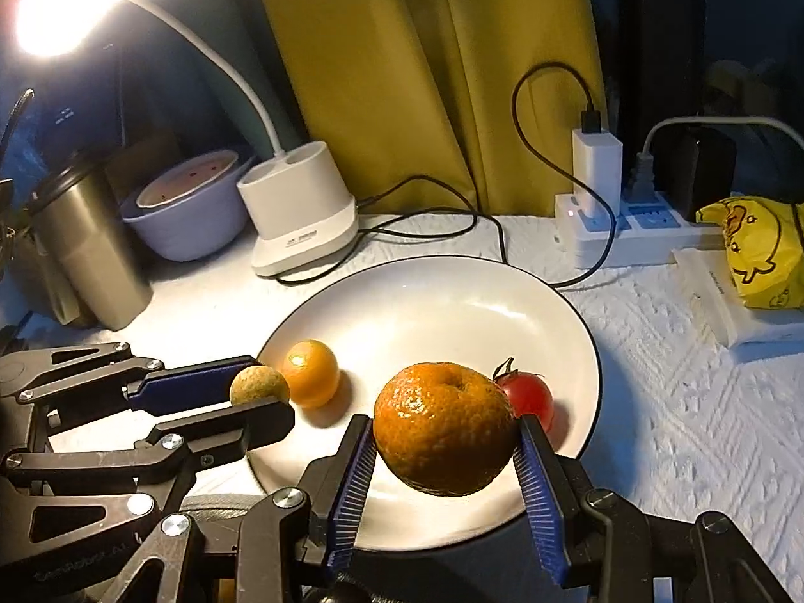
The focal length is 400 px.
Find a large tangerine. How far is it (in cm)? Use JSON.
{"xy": [446, 427], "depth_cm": 10.2}
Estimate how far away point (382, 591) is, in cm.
13.2
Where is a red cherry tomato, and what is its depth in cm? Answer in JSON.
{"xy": [529, 398], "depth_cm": 16.1}
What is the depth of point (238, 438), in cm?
11.5
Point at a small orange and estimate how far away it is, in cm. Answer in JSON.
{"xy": [312, 374], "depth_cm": 18.9}
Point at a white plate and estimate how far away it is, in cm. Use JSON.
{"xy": [449, 305], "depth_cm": 24.1}
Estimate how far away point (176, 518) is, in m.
0.062
